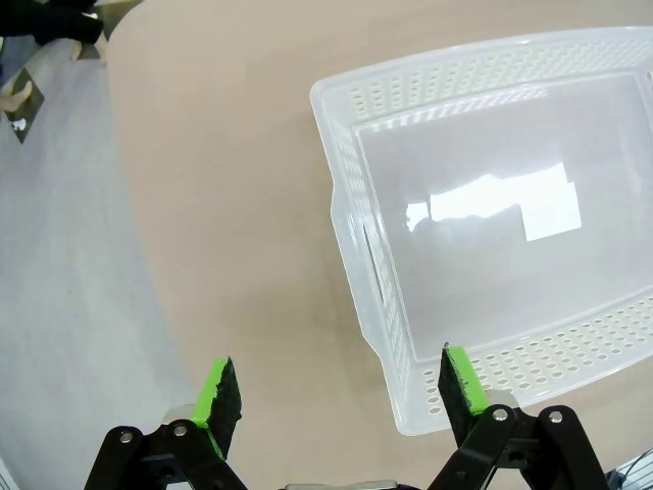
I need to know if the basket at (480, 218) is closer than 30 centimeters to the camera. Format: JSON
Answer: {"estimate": true}
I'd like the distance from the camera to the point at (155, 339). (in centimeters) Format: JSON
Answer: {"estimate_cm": 130.4}
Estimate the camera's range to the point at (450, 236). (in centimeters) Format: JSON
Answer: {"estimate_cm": 25.3}
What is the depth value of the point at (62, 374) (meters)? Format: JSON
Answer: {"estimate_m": 1.453}
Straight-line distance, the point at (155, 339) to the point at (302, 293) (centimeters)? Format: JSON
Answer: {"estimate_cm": 125.1}
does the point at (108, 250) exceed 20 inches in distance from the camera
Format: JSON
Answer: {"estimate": true}
